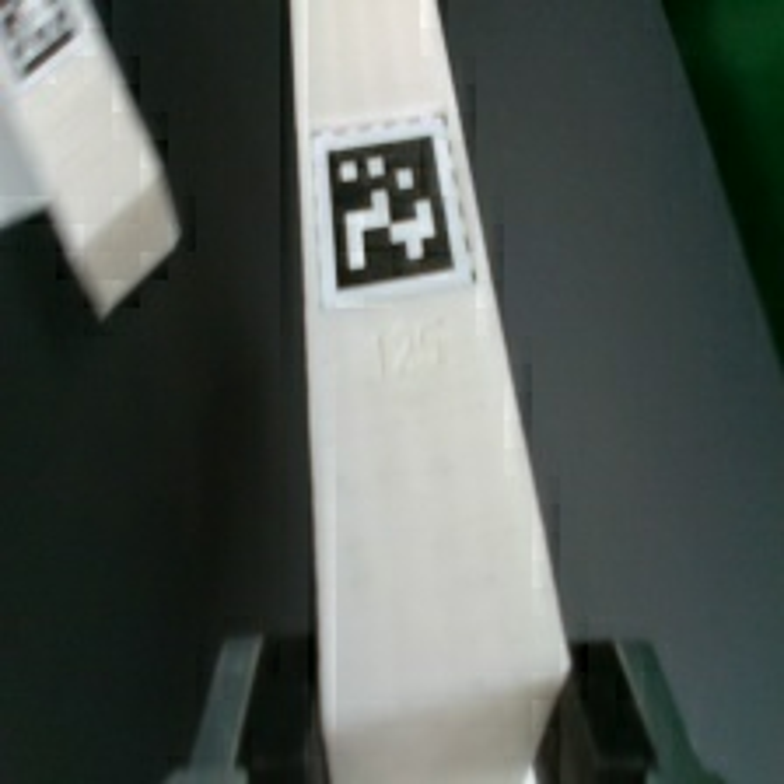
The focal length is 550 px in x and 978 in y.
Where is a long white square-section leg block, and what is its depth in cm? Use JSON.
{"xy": [446, 659], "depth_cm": 7.4}
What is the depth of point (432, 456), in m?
0.08
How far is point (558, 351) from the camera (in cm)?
23.1
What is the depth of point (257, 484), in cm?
20.1
